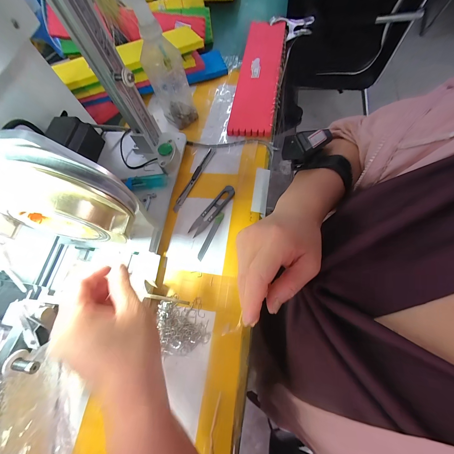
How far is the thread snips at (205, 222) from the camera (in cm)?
35.1
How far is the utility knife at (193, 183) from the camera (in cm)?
38.4
